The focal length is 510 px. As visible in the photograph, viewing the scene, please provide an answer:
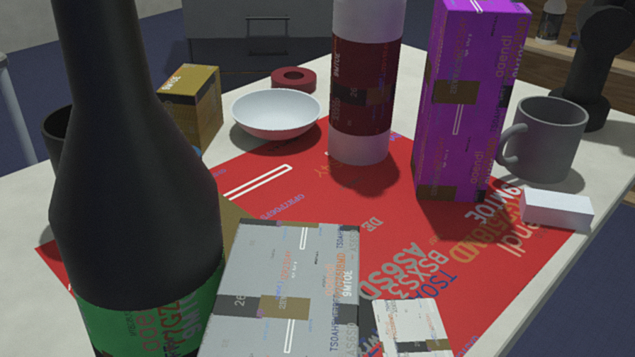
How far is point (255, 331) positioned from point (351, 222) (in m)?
0.31

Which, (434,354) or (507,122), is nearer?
(434,354)

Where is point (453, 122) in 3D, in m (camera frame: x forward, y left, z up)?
(0.503, -0.133, 0.055)

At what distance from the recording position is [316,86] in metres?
0.79

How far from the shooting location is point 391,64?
551 mm

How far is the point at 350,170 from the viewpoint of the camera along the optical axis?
603 millimetres

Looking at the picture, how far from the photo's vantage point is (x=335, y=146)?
0.61 metres

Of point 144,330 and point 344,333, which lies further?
point 144,330

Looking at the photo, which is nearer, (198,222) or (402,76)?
(198,222)

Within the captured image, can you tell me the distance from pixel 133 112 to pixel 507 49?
36.4 cm

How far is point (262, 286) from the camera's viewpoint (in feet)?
0.78

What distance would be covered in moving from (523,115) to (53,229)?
49.8cm

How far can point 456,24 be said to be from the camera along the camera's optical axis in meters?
0.45

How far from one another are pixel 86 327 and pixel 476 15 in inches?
15.03

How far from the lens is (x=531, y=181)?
0.59 m

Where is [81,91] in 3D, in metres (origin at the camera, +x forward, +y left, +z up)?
(0.195, 0.090, 0.033)

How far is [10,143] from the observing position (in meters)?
1.85
